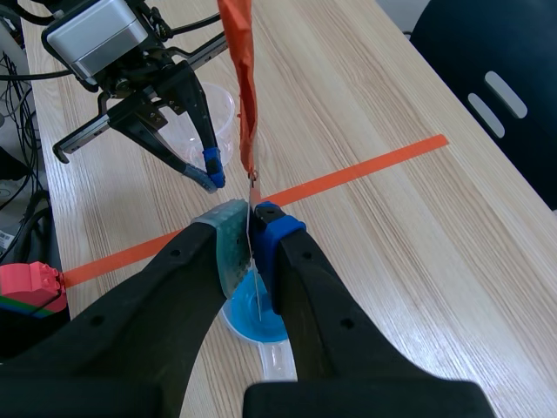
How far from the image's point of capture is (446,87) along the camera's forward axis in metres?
0.533

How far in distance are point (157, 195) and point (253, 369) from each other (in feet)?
0.805

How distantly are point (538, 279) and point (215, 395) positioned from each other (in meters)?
0.400

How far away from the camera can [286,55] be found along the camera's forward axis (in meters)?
0.555

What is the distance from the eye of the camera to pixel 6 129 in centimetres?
120.5

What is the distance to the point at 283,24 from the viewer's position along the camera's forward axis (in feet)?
1.919

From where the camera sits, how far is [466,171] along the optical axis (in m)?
0.470

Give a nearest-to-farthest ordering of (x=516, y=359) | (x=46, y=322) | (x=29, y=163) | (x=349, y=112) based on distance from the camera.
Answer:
1. (x=516, y=359)
2. (x=46, y=322)
3. (x=349, y=112)
4. (x=29, y=163)

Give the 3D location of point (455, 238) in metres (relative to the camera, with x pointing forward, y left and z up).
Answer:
(0.429, -0.217, -0.039)

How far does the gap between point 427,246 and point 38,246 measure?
66.6 cm

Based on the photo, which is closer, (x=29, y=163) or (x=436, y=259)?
(x=436, y=259)

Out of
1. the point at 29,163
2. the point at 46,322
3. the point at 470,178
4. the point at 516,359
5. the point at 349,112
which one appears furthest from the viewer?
the point at 29,163

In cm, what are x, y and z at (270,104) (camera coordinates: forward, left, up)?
(51.1, 2.1, 15.3)

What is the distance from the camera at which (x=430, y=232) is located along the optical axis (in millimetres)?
431

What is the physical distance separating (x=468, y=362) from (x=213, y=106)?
0.422 metres

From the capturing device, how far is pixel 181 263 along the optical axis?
8.3 cm

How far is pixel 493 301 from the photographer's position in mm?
397

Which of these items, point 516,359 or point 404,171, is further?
point 404,171

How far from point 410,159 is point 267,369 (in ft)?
1.080

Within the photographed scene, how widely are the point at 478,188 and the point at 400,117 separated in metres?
0.148

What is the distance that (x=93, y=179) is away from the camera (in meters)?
0.451

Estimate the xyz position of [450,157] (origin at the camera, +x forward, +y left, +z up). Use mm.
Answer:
(479, -235, 71)

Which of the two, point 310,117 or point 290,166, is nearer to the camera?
point 290,166
